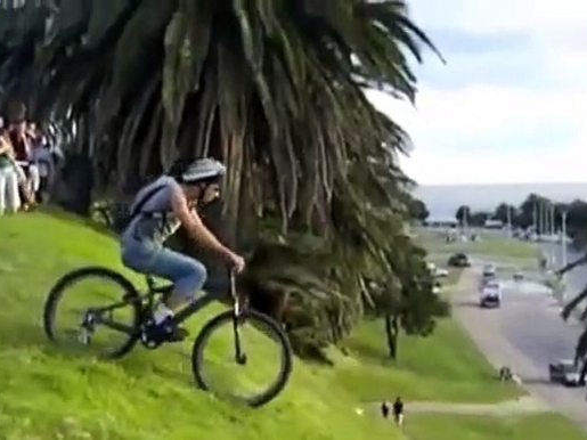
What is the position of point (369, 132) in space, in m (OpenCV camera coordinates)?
(1.31, -1.49, 29.18)

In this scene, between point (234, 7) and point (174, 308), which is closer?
point (174, 308)

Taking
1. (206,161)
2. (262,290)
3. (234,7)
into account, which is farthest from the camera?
(262,290)

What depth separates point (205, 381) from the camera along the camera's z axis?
13.1 m

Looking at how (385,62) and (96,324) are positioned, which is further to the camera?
(385,62)

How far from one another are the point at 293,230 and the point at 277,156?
12.3ft

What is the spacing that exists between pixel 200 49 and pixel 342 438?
1182 cm

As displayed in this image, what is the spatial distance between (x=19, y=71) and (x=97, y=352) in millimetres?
19849

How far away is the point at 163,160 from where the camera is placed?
26375 millimetres

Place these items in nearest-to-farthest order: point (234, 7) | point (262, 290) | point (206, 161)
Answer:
point (206, 161)
point (234, 7)
point (262, 290)

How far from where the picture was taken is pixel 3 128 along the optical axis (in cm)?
2637

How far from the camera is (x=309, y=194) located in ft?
89.2

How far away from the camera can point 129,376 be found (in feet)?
42.3

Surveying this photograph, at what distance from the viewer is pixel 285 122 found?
1041 inches

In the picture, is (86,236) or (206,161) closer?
(206,161)

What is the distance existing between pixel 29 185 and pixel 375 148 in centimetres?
634

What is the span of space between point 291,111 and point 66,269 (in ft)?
24.3

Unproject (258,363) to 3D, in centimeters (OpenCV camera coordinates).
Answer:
(-28, 112, 1333)

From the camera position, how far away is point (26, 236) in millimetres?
22581

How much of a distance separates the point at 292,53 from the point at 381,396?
22314 millimetres

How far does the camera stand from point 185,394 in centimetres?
1281

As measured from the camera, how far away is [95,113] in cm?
2835

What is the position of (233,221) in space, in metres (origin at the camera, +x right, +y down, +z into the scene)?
(-0.95, 0.03, 26.96)
